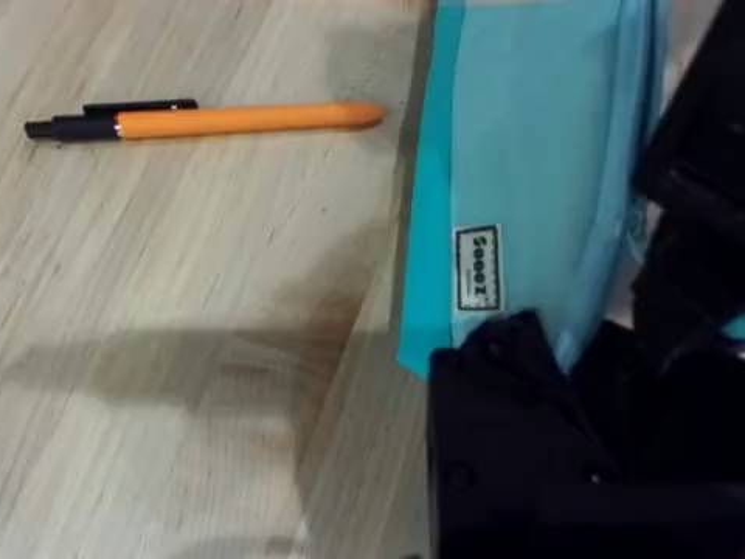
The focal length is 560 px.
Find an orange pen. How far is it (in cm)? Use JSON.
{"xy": [146, 118], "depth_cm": 23.1}
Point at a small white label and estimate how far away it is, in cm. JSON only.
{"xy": [477, 239], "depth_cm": 20.0}
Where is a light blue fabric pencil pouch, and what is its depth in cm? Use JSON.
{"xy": [542, 95], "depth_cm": 18.9}
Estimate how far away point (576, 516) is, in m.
0.103
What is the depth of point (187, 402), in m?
0.225
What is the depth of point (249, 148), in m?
0.250
